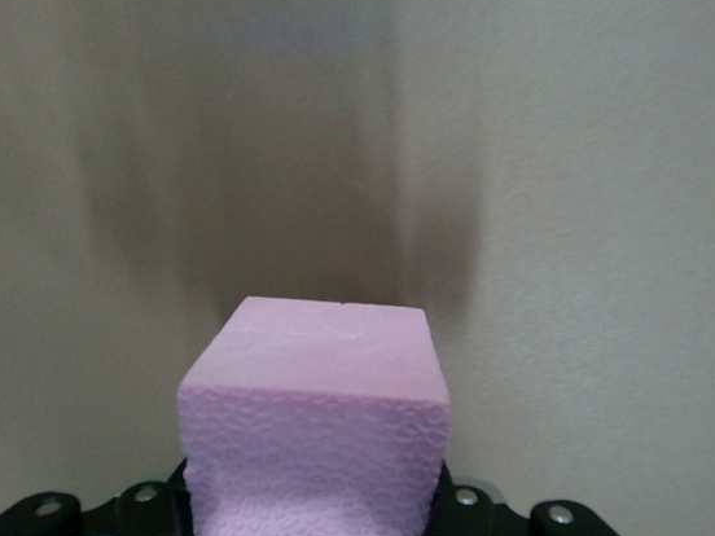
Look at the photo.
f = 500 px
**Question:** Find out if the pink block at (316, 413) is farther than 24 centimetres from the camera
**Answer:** No

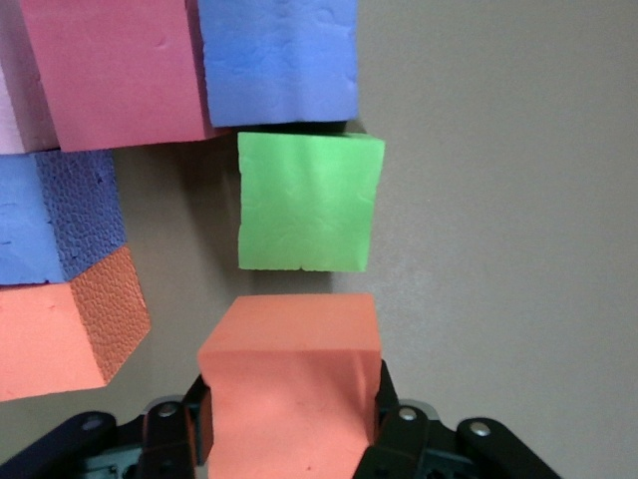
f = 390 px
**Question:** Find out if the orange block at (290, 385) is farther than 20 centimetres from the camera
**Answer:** No

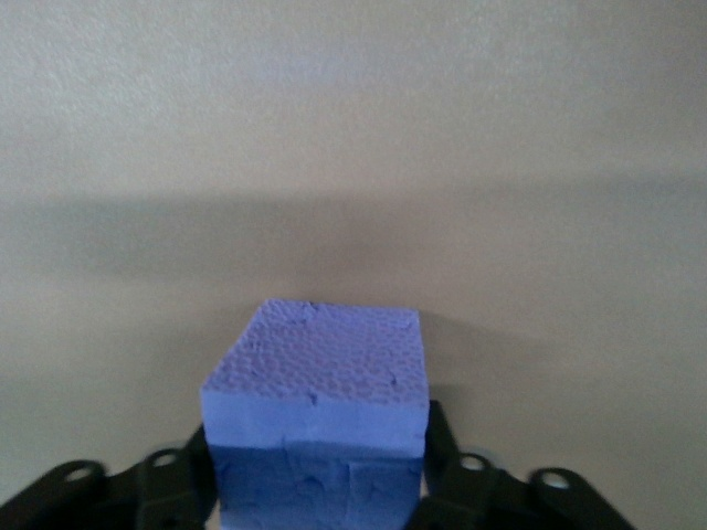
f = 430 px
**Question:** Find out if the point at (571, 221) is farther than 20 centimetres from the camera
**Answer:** No

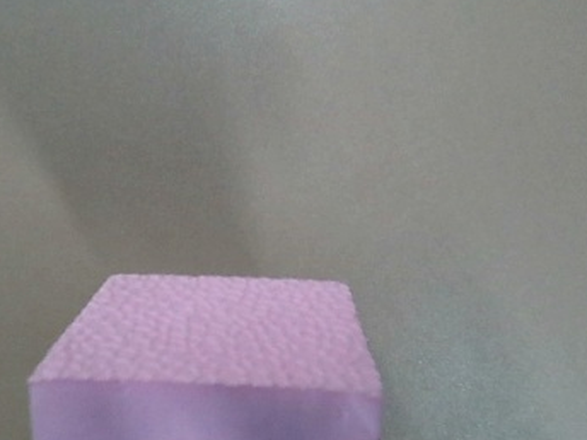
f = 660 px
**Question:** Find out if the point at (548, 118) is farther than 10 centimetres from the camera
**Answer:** Yes

